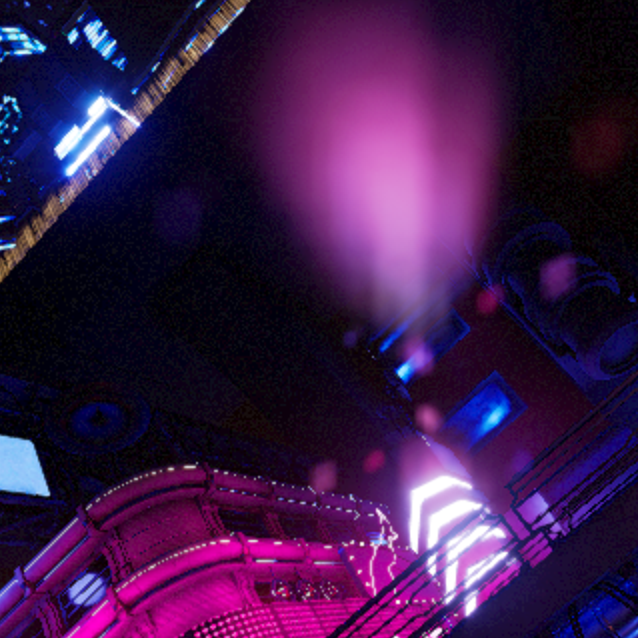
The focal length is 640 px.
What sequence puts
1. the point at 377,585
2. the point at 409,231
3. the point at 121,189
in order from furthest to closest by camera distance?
the point at 409,231
the point at 121,189
the point at 377,585

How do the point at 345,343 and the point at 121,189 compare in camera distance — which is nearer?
the point at 121,189

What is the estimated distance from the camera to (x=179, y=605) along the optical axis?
28.9 meters

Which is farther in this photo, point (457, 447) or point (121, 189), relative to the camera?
point (121, 189)

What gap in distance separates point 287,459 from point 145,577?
92.1ft

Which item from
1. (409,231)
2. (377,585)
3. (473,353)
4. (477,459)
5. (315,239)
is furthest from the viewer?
(409,231)

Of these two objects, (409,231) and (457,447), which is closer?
(457,447)

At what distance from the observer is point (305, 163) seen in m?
64.4

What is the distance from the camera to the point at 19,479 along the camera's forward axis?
114ft

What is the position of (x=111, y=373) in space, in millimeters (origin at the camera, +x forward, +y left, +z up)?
(70963, 21034, -6052)

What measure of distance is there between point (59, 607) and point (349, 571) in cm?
1466

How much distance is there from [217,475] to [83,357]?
37954 millimetres

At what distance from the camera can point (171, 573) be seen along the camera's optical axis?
1148 inches

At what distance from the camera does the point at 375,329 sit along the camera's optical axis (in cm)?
6967

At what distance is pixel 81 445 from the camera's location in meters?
33.9

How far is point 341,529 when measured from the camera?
143 ft

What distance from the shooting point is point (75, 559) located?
106ft

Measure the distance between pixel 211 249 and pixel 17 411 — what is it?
1180 inches

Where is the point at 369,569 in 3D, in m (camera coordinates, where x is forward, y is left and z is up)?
(36.96, -3.04, -15.03)

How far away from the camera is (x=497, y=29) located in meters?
64.0

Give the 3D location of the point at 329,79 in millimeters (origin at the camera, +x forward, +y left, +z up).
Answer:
(60147, -1413, 20920)

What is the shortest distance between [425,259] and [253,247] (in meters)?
17.6

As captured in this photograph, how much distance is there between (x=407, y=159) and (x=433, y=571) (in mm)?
37096
